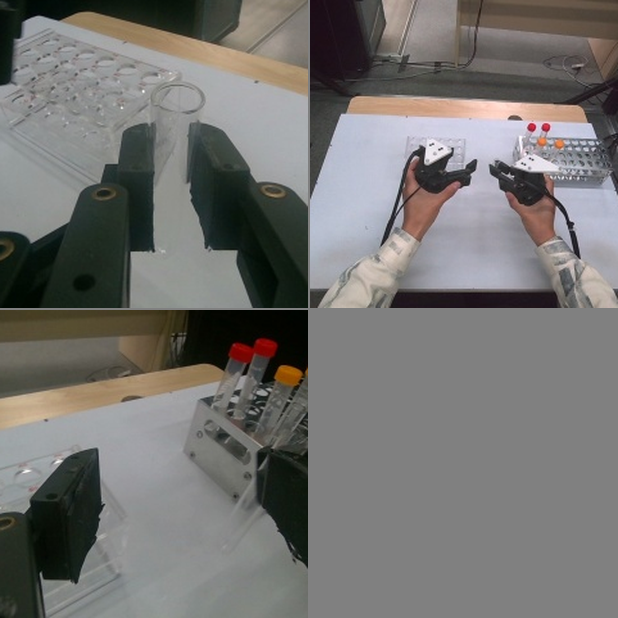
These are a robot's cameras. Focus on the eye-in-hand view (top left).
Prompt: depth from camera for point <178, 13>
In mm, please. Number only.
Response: 1393

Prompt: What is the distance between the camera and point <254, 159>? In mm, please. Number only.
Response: 257

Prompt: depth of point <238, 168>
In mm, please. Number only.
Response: 74

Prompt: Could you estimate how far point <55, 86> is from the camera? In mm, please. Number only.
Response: 220

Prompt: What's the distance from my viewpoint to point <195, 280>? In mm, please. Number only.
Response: 184

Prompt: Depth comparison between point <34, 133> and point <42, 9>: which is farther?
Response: point <42, 9>

